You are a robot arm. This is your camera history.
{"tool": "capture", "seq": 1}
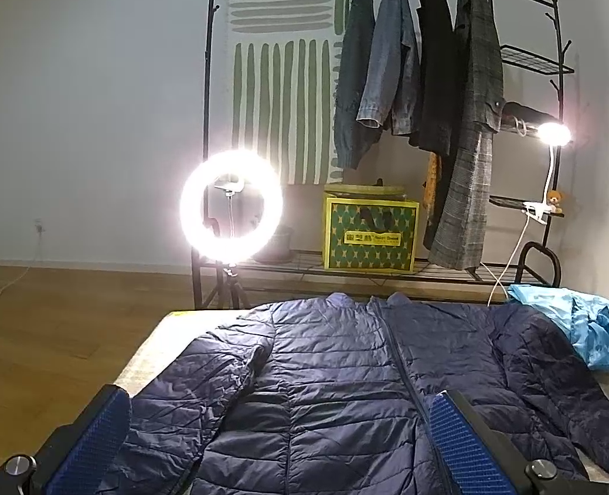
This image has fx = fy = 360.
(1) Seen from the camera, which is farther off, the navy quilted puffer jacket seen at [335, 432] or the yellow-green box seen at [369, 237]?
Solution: The yellow-green box.
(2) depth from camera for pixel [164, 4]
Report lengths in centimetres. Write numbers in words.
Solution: One hundred thirty-one centimetres.
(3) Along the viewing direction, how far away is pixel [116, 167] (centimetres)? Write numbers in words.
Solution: One hundred sixty-two centimetres.
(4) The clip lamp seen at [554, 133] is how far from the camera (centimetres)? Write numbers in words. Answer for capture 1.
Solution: Ninety-three centimetres.
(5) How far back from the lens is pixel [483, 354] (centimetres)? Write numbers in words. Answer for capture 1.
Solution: Sixty centimetres.
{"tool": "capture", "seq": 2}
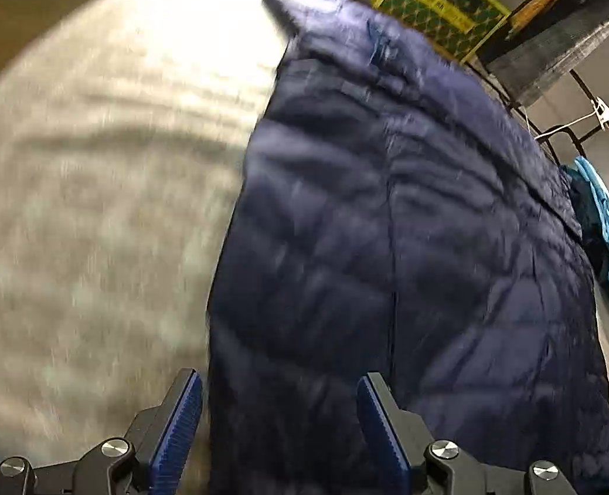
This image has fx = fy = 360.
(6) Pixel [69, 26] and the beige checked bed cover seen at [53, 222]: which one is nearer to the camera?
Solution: The beige checked bed cover seen at [53, 222].
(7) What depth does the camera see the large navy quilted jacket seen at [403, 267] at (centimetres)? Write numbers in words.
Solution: Twenty-three centimetres.
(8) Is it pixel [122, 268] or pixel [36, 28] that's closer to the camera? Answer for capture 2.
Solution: Pixel [122, 268].
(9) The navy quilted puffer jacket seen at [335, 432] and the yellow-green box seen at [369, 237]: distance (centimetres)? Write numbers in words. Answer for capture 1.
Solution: Eighty-eight centimetres.
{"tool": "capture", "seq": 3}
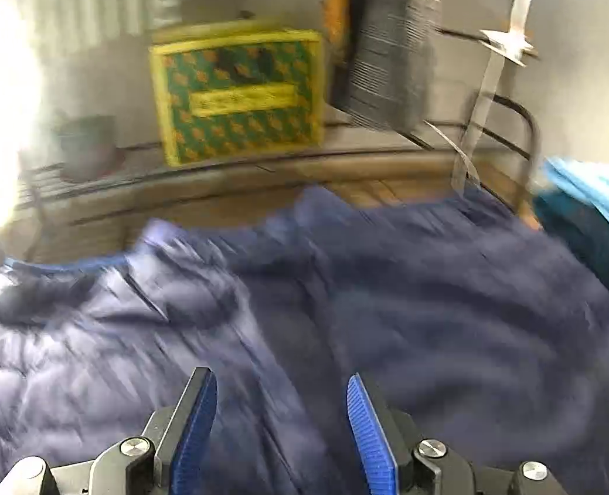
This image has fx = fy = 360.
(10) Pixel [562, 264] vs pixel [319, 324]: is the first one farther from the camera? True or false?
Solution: True.
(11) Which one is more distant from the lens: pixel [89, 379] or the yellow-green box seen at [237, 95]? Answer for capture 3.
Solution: The yellow-green box seen at [237, 95].
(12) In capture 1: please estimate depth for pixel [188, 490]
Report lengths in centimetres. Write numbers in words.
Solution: Thirty-six centimetres.
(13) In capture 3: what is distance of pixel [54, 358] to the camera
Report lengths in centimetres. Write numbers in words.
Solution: Nineteen centimetres.
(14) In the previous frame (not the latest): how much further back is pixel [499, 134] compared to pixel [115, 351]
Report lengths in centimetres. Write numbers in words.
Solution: Thirty centimetres.
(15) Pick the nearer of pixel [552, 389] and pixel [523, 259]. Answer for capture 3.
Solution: Pixel [552, 389].
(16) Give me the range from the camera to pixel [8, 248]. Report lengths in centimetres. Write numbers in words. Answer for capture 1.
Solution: One hundred seventy-nine centimetres.
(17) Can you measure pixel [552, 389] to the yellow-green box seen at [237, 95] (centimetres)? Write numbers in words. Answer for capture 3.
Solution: Seventy centimetres.
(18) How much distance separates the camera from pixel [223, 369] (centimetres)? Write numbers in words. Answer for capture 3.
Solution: Eighteen centimetres.
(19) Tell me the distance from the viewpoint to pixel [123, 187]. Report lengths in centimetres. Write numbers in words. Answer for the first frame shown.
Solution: One hundred sixty-six centimetres.
